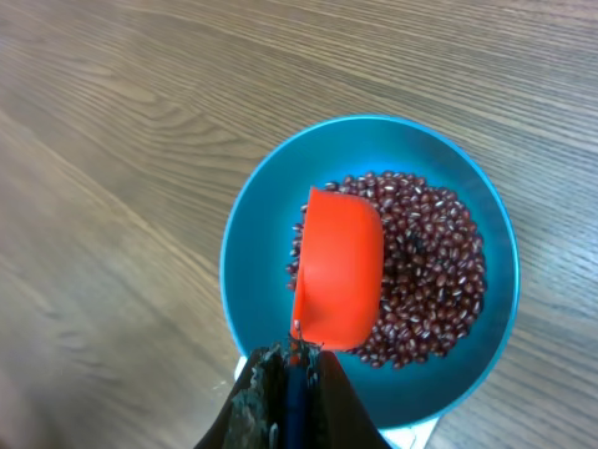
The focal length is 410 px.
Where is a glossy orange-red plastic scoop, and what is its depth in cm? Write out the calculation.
Pixel: (339, 280)
Endpoints: (299, 266), (381, 276)
Size in the image = √((381 - 299)² + (276 - 266)²) = 83 px
Physical size ≈ 3.1 cm
Depth = focal length × physical size / size in the image = 410 × 3.1 / 83 = 15.3 cm
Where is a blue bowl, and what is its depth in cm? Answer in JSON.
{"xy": [355, 144], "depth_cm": 24.5}
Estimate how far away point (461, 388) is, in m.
0.190
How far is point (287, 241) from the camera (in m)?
0.288
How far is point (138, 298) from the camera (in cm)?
42.2
